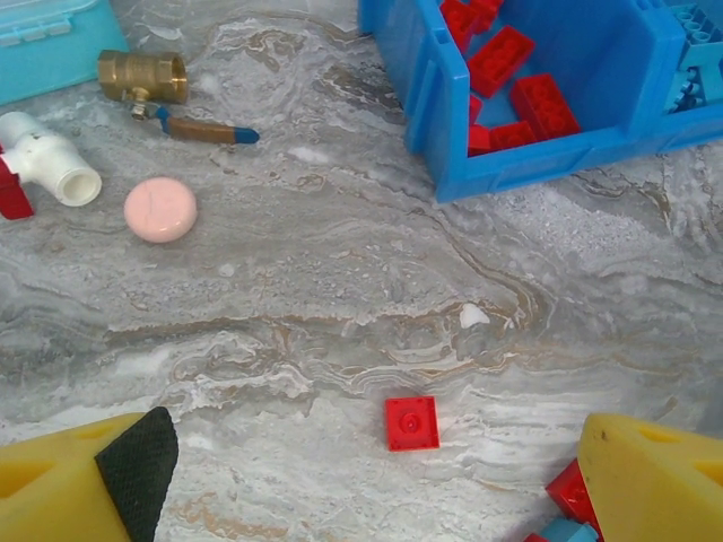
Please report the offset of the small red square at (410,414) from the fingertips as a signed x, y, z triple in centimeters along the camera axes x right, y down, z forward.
(2.6, 5.6, 18.8)

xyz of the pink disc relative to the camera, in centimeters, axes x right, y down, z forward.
(-14.4, -4.0, 30.9)

